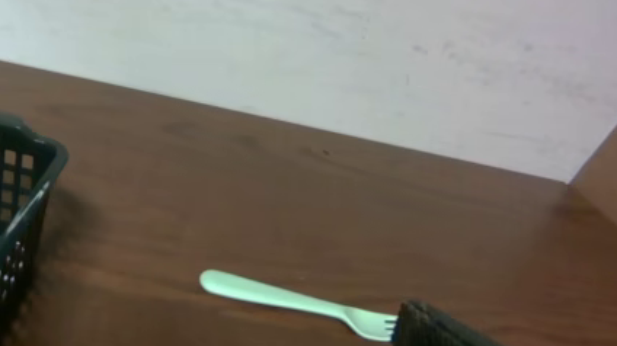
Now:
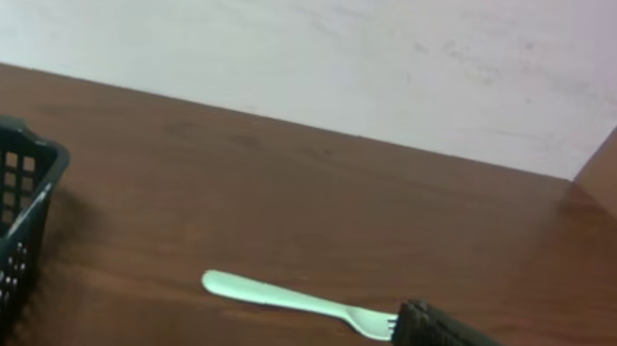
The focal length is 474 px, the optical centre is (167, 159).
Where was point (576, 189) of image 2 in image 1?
[573, 192]
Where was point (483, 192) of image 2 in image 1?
[481, 194]
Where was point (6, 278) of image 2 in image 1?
[4, 276]
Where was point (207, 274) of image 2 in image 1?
[205, 273]
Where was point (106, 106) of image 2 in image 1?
[105, 105]
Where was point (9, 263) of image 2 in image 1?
[7, 262]
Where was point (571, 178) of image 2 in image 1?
[567, 180]
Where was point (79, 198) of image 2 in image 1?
[77, 196]
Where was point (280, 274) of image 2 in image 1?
[278, 273]
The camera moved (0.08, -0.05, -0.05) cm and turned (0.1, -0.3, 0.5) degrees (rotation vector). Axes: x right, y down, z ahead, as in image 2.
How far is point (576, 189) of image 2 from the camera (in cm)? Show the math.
In image 1: (573, 192)
Lens distortion: too large to triangulate
Estimated depth ≈ 62.3 cm
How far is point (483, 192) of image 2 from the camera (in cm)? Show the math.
In image 1: (481, 194)
Lens distortion: small
Without the rotation = (481, 194) rotated by (-0.1, 0.3, -0.5) degrees = (485, 192)
Disparity in x = 485 − 483 = 2 px, too small to triangulate
Estimated depth ≈ 56.4 cm
